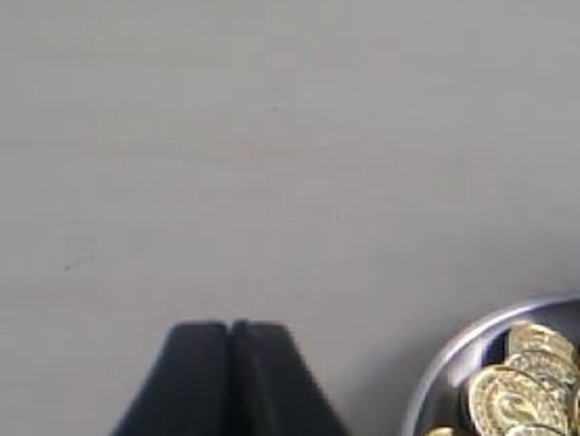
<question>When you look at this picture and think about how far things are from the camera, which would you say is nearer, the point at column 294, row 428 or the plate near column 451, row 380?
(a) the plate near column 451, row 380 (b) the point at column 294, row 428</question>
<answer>b</answer>
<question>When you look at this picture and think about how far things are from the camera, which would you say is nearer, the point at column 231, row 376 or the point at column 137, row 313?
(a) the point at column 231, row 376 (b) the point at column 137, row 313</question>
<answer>a</answer>
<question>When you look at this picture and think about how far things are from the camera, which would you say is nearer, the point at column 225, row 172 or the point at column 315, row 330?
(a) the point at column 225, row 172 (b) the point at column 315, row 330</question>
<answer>b</answer>
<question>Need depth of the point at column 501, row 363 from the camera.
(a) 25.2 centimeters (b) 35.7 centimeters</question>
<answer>b</answer>
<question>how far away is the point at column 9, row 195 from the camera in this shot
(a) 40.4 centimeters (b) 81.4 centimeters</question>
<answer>a</answer>
